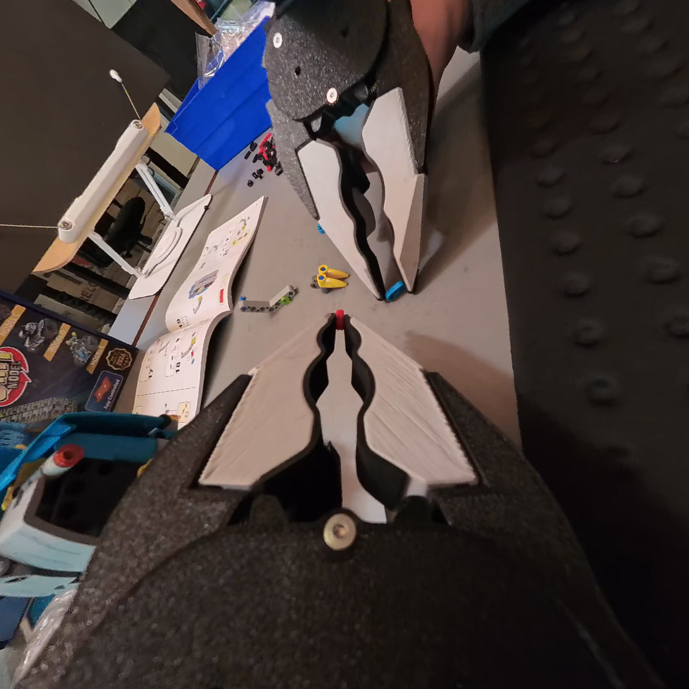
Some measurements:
Of the spot at (272, 102) and the spot at (560, 163), the one in front from the camera's view is the spot at (560, 163).
The Euclidean distance from the spot at (560, 163) to the spot at (169, 464) measures 0.201 m.
The spot at (195, 465) and the spot at (272, 102) sit about 0.202 m from each other.
The camera's distance to the spot at (4, 592) comes out to 0.112 m.
A string stretched from the spot at (270, 107) to the spot at (191, 566) would measure 0.221 m.
From the camera's viewpoint, the closer of the spot at (169, 464) and the spot at (270, 107) is the spot at (169, 464).
The spot at (195, 465) has a depth from the camera of 0.067 m.
Relative to the camera, the spot at (191, 566) sits at a depth of 0.047 m.
